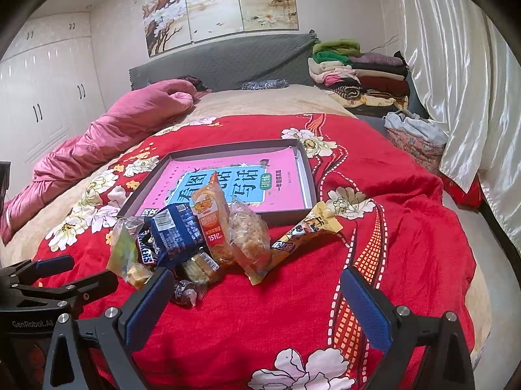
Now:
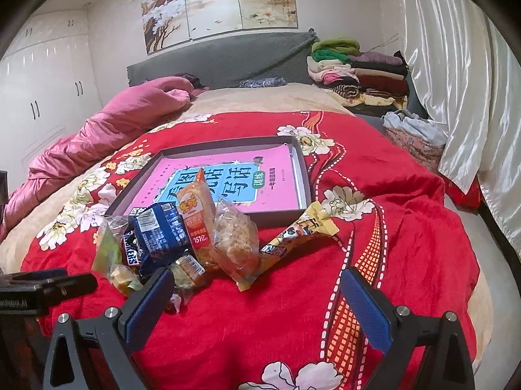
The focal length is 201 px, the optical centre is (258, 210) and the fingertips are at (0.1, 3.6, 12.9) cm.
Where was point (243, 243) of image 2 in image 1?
[257, 239]
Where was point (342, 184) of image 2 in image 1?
[344, 185]
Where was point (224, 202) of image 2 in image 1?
[237, 202]
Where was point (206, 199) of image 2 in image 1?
[220, 200]
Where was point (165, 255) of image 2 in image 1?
[181, 253]
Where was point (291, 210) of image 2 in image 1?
[298, 210]
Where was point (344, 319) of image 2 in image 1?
[349, 308]
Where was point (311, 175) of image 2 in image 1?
[315, 177]
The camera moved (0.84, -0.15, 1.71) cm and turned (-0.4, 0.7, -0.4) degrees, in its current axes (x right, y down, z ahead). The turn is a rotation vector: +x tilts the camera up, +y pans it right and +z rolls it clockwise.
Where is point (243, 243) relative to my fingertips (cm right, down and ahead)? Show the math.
In image 1: (257, 239)
Lens distortion: small
Corrected for the turn = (257, 239) rotated by (0.4, -0.7, 0.4) degrees = (254, 238)
Shift in x = 254 - 243 = 11 px
Pixels from centre = 254 - 258 = -4 px
Depth = (focal length * move right - pixels from centre * move ahead) / shift = (201 * 0.84 - (-4) * 1.71) / 11 = (168.84 - (-6.84)) / 11 = 175.68 / 11 = 16.0 cm
Right of the camera = (x - centre x) * depth / focal length = (243 - 258) * 16.0 / 201 = -1.2 cm
Down from the camera = (y - centre y) * depth / focal length = (243 - 210) * 16.0 / 201 = 2.6 cm
Offset = (right, down, depth) - fingertips = (-1.2, 2.6, 16.0) - (0.1, 3.6, 12.9) = (-1.3, -1.0, 3.1) cm
If I closed now, would that point be between the fingertips? no
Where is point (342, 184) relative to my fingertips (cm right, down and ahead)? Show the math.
In image 1: (344, 185)
Lens distortion: small
Corrected for the turn = (344, 185) rotated by (0.4, -0.7, 0.4) degrees = (341, 184)
Shift in x = 341 - 342 = -1 px, too small to triangulate
Depth by eye ~ 27.4 cm
Right of the camera ~ 12.2 cm
Down from the camera ~ -3.9 cm
Offset = (right, down, depth) - fingertips = (12.2, -3.9, 27.4) - (0.1, 3.6, 12.9) = (12.1, -7.5, 14.5) cm
If I closed now, would that point be between the fingertips? no
